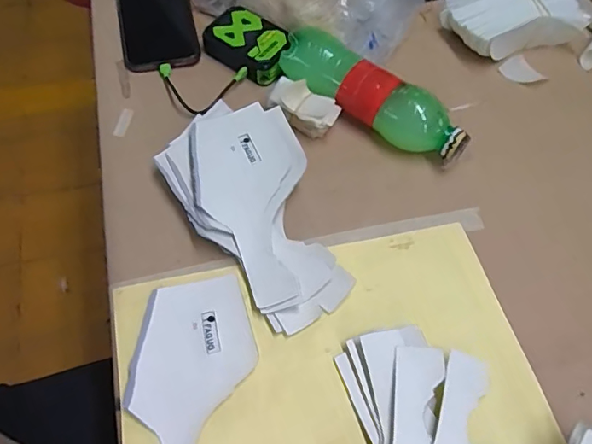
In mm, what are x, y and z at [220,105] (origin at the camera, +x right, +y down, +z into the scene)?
(-74, -114, 480)

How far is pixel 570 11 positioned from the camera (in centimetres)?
55.1

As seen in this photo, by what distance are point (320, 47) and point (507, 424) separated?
0.367 meters

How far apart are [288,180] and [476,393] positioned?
0.748ft

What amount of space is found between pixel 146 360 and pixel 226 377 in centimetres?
6.2

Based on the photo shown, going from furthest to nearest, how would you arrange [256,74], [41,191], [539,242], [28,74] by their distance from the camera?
1. [28,74]
2. [41,191]
3. [256,74]
4. [539,242]

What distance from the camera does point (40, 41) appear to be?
1.529 m

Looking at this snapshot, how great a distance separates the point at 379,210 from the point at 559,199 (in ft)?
0.589

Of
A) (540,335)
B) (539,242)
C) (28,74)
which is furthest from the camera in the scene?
(28,74)

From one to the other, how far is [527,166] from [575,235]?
0.080 meters

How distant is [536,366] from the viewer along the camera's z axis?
1.292 feet

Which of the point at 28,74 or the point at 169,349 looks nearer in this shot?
the point at 169,349

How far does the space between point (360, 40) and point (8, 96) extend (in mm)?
1214

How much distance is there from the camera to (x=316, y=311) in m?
0.404

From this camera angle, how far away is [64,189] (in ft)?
4.132

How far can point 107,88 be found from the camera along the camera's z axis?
1.673ft

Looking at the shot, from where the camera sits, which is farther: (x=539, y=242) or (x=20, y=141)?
(x=20, y=141)

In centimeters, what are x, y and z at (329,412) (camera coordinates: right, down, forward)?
(2.5, 14.3, 36.9)

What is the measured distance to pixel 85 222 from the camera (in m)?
1.204

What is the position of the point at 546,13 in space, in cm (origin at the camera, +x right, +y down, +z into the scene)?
(27.2, -22.7, 53.5)

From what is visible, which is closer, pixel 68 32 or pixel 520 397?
pixel 520 397

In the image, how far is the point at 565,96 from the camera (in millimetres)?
541

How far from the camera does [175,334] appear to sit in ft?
1.267
